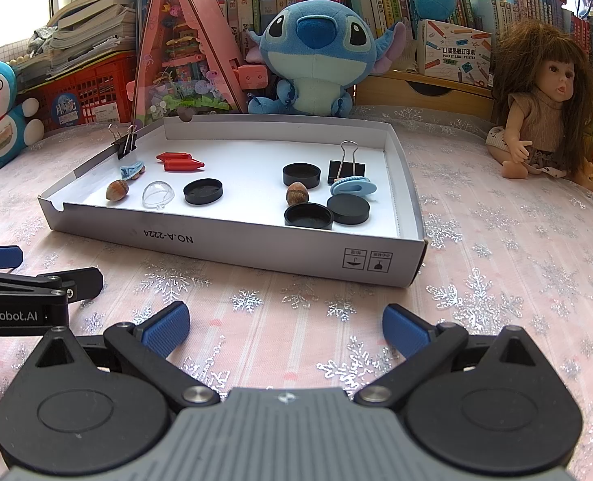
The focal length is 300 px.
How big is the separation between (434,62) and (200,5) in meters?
0.353

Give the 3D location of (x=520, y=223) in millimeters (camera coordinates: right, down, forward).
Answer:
(209, -14, 225)

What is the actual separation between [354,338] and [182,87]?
1.260 feet

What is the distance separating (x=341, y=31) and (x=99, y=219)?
1.037 ft

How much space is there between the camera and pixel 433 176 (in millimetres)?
290

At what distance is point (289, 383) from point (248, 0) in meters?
0.528

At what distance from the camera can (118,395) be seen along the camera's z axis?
0.156ft

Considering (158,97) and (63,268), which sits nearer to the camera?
(63,268)

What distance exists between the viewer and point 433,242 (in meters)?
0.206

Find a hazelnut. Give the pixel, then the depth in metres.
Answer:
(117,189), 0.240 metres

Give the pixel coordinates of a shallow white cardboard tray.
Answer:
[250, 252]

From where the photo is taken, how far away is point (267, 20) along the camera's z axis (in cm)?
41.5

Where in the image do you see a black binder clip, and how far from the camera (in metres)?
[343, 170], 0.268 metres

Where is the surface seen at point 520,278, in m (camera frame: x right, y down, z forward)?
(0.162, 0.028, 0.174)

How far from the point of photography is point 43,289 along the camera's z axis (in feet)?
0.362

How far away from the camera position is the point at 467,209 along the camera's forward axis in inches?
9.52

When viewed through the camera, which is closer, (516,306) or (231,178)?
(516,306)

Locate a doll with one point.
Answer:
[540,110]

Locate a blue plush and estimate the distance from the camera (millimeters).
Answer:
(312, 57), 306 millimeters

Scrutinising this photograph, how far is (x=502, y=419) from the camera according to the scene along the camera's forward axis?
39 millimetres

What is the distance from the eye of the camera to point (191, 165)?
0.287 m

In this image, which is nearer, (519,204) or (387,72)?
(519,204)

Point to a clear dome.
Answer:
(158, 193)
